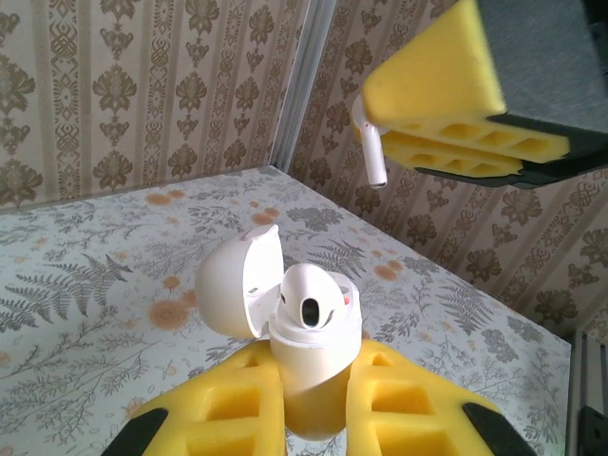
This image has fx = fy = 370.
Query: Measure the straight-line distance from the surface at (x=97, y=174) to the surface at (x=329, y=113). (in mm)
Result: Approximately 504 millimetres
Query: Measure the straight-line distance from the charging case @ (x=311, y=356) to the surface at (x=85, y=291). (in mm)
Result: Approximately 437 millimetres
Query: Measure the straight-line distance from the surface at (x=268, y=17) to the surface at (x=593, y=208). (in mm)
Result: Approximately 677 millimetres
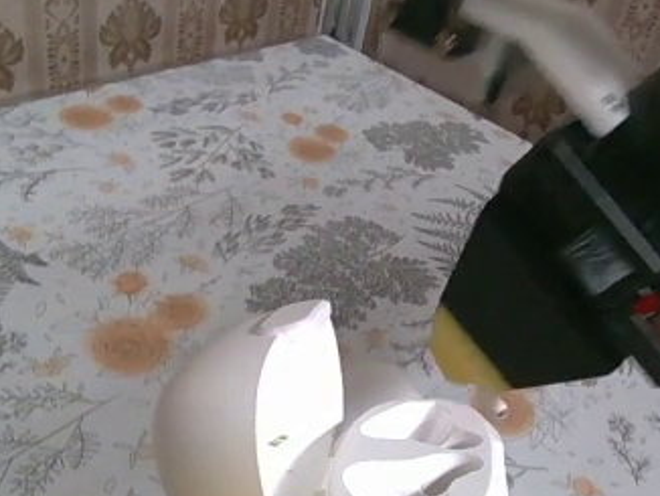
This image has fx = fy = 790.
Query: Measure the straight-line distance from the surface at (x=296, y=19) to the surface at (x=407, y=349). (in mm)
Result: Approximately 540 millimetres
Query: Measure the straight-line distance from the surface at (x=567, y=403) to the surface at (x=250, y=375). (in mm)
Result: Approximately 437 millimetres
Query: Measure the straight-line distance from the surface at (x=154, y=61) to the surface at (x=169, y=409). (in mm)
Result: Approximately 752 millimetres
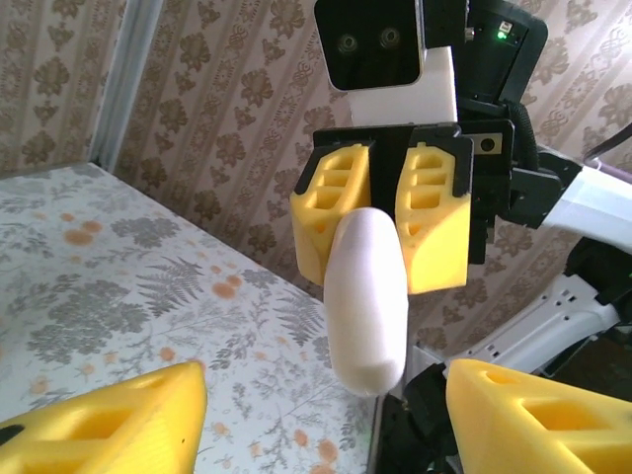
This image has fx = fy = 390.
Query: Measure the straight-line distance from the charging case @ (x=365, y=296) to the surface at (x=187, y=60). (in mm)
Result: Approximately 792 millimetres
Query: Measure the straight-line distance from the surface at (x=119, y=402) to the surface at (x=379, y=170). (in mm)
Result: Approximately 148 millimetres
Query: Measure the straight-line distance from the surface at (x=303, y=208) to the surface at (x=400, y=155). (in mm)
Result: Approximately 64 millimetres
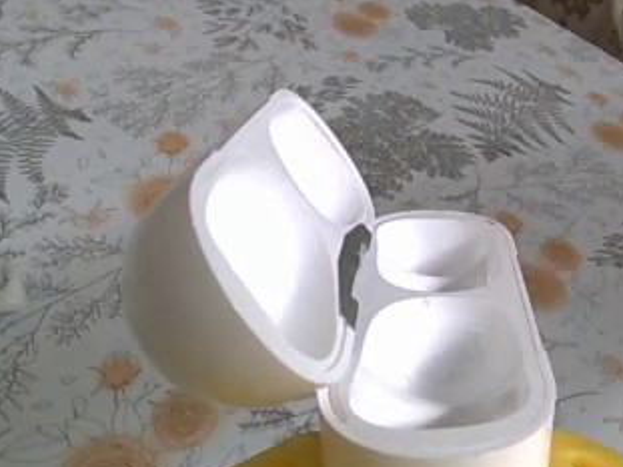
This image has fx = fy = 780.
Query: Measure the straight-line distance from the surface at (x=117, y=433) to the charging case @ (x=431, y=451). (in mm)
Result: Approximately 310 millimetres
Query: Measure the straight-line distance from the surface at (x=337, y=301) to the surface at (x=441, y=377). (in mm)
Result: Approximately 12 millimetres
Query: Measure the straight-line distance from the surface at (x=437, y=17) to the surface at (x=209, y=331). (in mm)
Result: Approximately 691 millimetres
